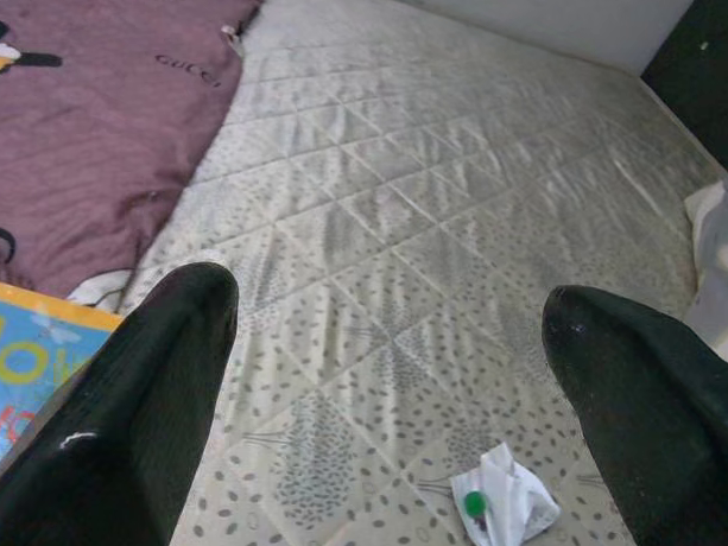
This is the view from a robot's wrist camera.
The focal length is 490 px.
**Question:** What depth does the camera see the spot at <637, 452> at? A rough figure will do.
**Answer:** 7cm

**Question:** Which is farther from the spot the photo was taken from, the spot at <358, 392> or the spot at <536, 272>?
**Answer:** the spot at <536, 272>

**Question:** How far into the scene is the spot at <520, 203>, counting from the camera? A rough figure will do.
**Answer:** 77cm

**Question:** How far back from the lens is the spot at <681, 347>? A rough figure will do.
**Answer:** 7cm

